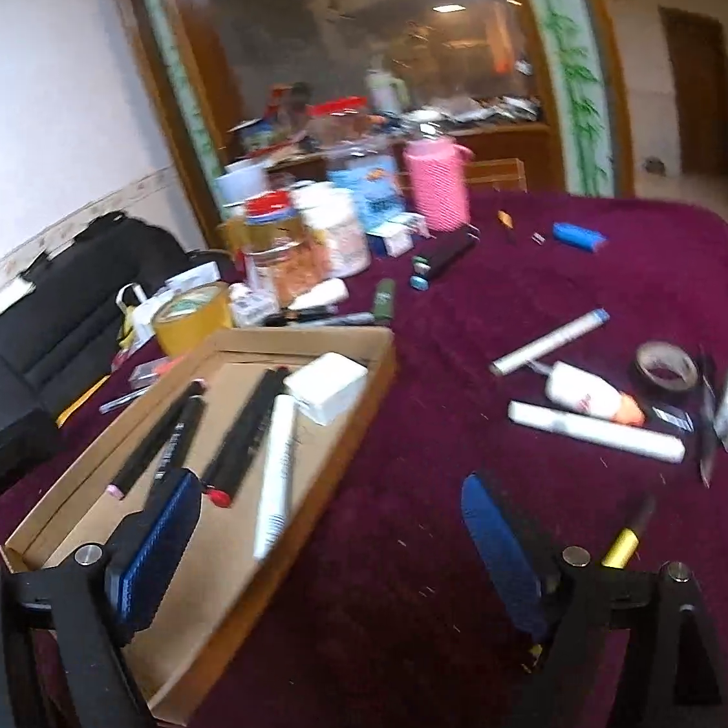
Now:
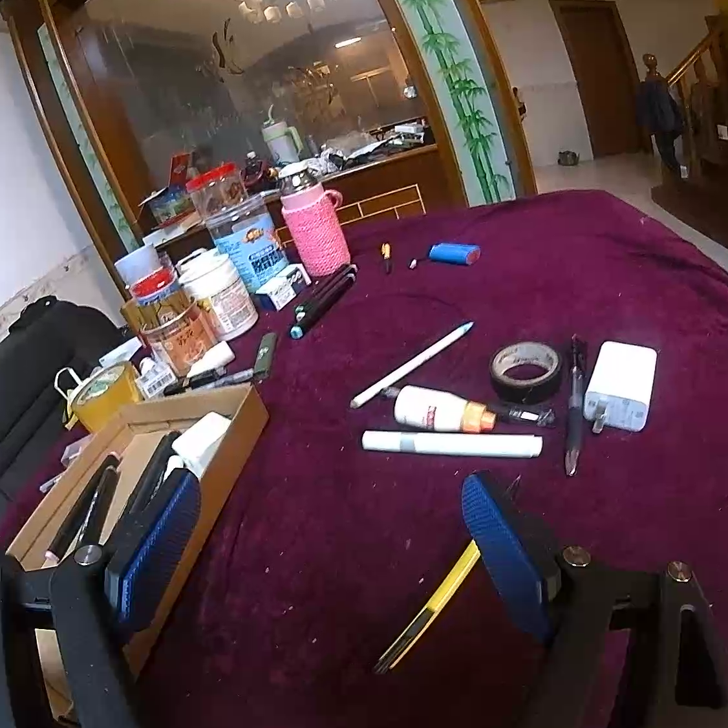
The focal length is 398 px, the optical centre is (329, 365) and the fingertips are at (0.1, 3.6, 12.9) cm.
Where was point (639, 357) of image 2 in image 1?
out of view
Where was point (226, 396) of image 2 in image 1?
[357, 336]
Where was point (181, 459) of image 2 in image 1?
[294, 400]
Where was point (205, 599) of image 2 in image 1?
[321, 568]
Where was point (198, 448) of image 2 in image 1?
[323, 390]
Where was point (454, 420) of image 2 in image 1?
[610, 408]
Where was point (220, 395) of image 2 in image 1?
[349, 334]
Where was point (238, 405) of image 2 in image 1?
[377, 348]
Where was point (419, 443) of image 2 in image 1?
[570, 425]
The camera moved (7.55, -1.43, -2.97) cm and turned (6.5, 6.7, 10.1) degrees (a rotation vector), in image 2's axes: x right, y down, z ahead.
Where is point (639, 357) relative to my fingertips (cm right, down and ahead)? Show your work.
In image 1: out of view, so can't triangulate
Depth by eye ~ 21.3 cm
Right of the camera ~ 21.4 cm
Down from the camera ~ -0.5 cm
Offset = (right, down, depth) - fingertips = (21.4, -0.5, 21.3) - (0.1, 3.6, 12.9) = (21.3, -4.1, 8.4) cm
Is that point where the fingertips would close? no
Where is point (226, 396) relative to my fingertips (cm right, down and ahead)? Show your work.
In image 1: (357, 336)
Lens distortion: small
With the camera's turn undone = (357, 336) rotated by (-6.5, -6.7, -10.1) degrees = (309, 381)
Shift in x = 309 - 226 = 83 px
Pixels from centre = 309 - 329 = -20 px
Depth = (focal length * move right - pixels from centre * move ahead) / shift = (398 * 7.55 - (-20) * (-2.97)) / 83 = (3004.9 - 59.4) / 83 = 2945.5 / 83 = 35.5 cm
Right of the camera ~ -9.4 cm
Down from the camera ~ 2.8 cm
Offset = (right, down, depth) - fingertips = (-9.4, 2.8, 35.5) - (0.1, 3.6, 12.9) = (-9.5, -0.8, 22.6) cm
Is that point where the fingertips would close? no
